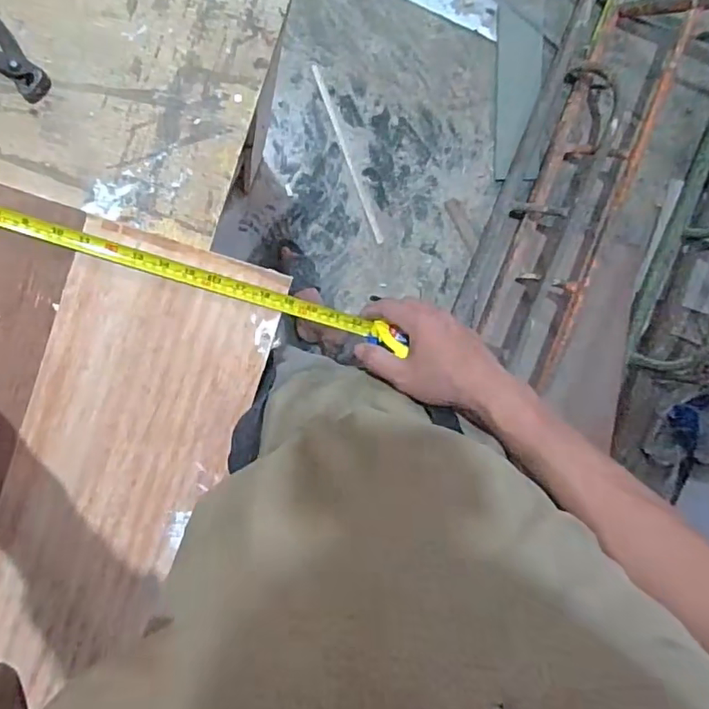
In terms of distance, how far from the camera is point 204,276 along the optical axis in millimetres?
518

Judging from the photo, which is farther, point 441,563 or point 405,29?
point 405,29

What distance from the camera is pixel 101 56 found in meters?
0.473

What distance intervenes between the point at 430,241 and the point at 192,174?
1.001m

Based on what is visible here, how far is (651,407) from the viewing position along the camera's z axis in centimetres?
165.8

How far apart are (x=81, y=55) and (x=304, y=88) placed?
0.907 m

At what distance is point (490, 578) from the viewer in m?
0.270

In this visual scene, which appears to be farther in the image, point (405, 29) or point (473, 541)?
point (405, 29)

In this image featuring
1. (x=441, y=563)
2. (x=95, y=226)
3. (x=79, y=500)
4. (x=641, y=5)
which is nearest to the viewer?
(x=441, y=563)

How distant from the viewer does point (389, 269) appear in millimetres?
1437

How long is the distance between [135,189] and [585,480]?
1.516ft

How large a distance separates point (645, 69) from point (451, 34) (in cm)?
56.6

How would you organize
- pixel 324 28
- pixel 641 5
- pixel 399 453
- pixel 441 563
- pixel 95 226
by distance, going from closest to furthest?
pixel 441 563 < pixel 399 453 < pixel 95 226 < pixel 324 28 < pixel 641 5

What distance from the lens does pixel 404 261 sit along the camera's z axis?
144.1 cm

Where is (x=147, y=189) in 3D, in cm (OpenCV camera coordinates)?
(-20.5, -16.4, 50.7)

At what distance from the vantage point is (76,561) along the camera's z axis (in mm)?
548

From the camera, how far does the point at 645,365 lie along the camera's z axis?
1612 millimetres

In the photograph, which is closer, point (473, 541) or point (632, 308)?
point (473, 541)

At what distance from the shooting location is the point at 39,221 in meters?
0.468

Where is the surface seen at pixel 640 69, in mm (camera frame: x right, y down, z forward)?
(782, -791, 1507)

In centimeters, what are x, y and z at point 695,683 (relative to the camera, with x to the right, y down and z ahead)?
(11.7, 11.2, 22.0)

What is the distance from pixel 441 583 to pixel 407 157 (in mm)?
1283

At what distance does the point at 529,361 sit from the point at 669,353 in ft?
1.657
